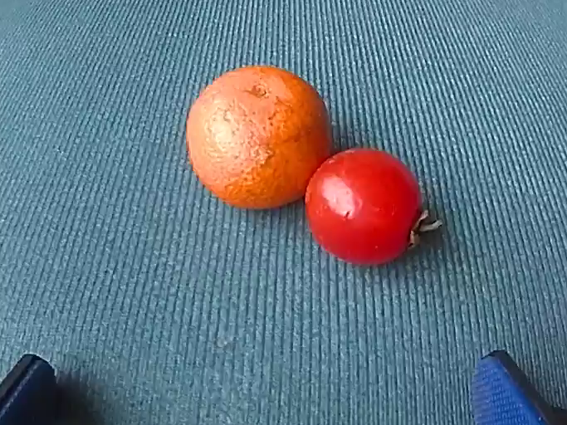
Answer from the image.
Does the larger orange near [258, 128] measure wider than 0.07 m across? -> nope
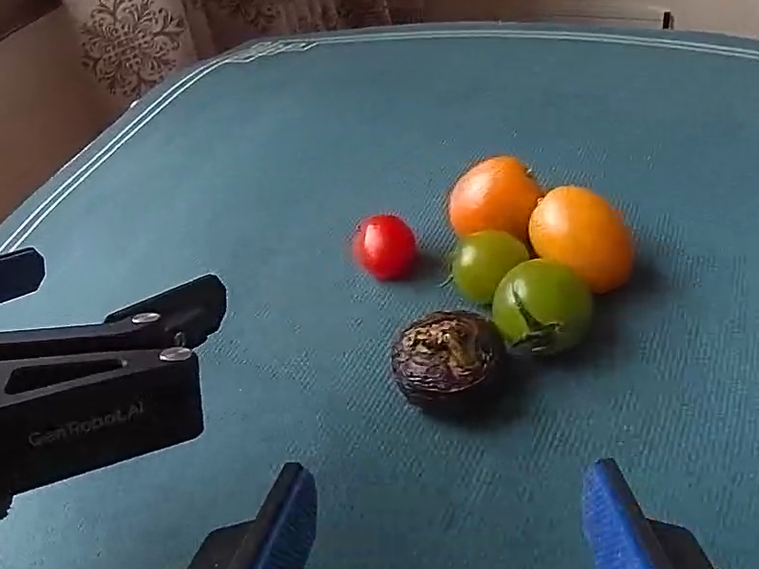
Does the red tomato near [383, 240] measure wider than 0.01 m across? -> yep
